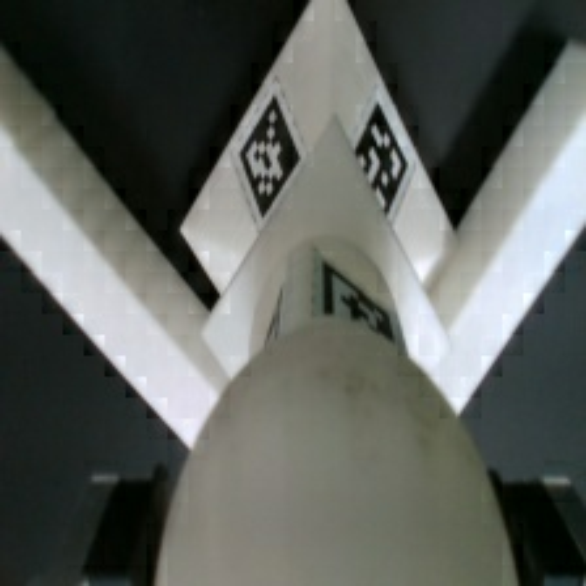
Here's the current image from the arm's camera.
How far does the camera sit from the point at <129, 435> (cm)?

Looking through the camera, the point at <129, 435> is about 21.3 centimeters away.

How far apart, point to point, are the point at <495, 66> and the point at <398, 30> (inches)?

The straight-line distance between the point at <495, 66> and the point at <398, 30> is 1.7 inches.

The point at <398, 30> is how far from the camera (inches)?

The z-distance from the camera to the point at <398, 30> is 6.7 inches.

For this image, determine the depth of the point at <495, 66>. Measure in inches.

The depth of the point at <495, 66> is 6.8 inches.

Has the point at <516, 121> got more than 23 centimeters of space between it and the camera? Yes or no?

No.

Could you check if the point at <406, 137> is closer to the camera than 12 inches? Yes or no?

Yes.

